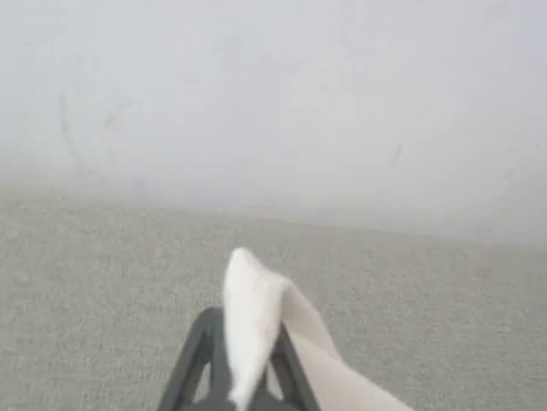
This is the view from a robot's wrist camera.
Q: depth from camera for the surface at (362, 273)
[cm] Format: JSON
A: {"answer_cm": 33.3}
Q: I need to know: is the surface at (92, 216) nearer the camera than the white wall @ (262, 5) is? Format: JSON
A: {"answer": true}
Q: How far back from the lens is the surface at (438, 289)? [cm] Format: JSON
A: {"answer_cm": 33.7}
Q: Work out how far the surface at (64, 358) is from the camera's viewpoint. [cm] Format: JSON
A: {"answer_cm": 23.9}
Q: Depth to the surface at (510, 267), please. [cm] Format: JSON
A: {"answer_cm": 37.2}
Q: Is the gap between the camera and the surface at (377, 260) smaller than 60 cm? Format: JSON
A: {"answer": true}
